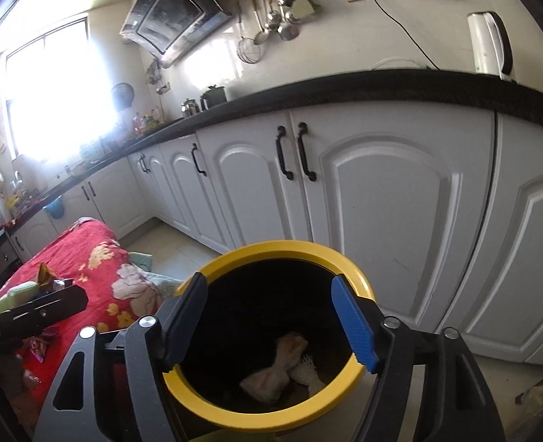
**Question:** Which of these two is further from the camera: the spot at [299, 149], the spot at [118, 257]?
**Answer:** the spot at [299, 149]

**Question:** Range to the spot at [185, 246]? Round it. Write numbers in words.
**Answer:** fifty-four inches

**Question:** how far the spot at [299, 149] from the spot at [436, 212]
Round it. Write numbers in words.
**Answer:** eleven inches

**Question:** How far away from the viewer does the spot at [436, 212] sit? Round it. Write numbers in words.
**Answer:** twelve inches

**Question:** Estimate how far from the lens the spot at [279, 117] is. Round it. Write numbers in words.
**Answer:** seventeen inches

**Question:** Find the real distance, not the image one, between the spot at [130, 237] and the spot at [302, 198]. Round it. Write numbers in words.
**Answer:** sixty-seven inches

**Question:** In the actual world, the spot at [279, 117] is how far from the spot at [185, 246]? Round it. Write numbers in words.
**Answer:** forty-five inches

